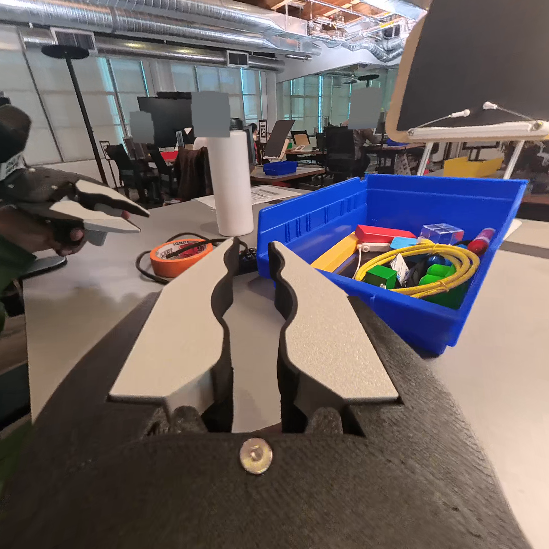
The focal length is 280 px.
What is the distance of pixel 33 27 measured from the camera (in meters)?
4.088

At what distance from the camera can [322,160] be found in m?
4.632

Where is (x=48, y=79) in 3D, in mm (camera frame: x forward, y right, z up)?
(4594, -4095, 3530)

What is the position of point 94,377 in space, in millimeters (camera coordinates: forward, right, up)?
(66, -45, -25)

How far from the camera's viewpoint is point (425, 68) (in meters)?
0.548

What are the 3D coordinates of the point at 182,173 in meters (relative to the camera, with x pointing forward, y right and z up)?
(2.533, -0.883, 0.964)

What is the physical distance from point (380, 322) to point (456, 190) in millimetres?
425

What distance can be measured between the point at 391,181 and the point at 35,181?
20.36 inches

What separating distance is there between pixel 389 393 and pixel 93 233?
0.399 m

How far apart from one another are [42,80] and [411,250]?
6936mm

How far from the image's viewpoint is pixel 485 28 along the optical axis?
479mm

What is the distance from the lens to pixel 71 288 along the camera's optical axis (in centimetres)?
38.0

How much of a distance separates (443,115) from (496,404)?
1.749 ft

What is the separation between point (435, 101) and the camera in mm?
539

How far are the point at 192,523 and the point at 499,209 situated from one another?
485mm

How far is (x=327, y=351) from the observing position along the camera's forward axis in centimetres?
7.7

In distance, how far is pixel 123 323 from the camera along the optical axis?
0.265 feet

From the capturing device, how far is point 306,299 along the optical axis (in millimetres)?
95
